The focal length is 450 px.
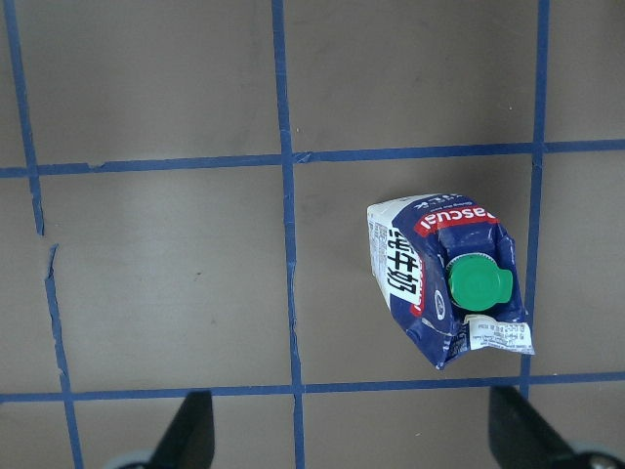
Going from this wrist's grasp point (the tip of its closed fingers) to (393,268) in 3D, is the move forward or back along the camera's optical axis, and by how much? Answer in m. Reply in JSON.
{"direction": "forward", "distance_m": 0.176}

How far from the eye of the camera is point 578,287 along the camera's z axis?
1.488 ft

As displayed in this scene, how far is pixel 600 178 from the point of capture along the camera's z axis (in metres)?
0.432

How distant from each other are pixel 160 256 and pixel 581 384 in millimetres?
454

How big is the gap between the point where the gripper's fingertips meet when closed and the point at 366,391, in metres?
0.338

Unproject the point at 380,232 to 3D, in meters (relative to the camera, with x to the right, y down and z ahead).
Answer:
(0.054, -0.002, 0.370)

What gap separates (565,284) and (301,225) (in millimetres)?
271

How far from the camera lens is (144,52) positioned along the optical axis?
0.413 metres

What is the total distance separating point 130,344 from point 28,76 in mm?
275

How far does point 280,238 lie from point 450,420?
0.266 m

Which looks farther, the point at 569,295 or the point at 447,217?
the point at 569,295

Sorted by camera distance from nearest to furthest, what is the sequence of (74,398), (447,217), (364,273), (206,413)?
1. (206,413)
2. (447,217)
3. (364,273)
4. (74,398)

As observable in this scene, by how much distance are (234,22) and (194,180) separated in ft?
0.483

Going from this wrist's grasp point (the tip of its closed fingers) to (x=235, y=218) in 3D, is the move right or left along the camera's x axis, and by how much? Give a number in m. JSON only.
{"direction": "left", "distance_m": 0.088}

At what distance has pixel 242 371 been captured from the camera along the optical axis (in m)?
0.474

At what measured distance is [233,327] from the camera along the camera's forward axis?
0.465 meters

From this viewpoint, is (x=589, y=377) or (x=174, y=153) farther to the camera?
(x=589, y=377)

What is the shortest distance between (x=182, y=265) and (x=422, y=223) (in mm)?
266

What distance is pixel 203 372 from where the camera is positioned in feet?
1.558

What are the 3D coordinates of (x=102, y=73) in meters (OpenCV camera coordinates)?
(-0.195, -0.148, 0.417)

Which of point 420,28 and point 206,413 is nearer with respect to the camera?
point 206,413

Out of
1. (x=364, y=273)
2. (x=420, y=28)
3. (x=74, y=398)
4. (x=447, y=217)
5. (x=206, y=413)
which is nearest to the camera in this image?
(x=206, y=413)

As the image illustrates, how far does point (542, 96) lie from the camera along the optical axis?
0.418 meters

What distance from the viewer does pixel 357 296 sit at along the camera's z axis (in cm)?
45.7

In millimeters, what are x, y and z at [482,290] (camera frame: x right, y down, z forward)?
(94, 32, 255)

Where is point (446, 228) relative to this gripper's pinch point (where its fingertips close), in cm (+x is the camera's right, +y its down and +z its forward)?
(6.7, -6.1, 11.0)

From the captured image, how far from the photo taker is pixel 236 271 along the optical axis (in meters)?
0.453
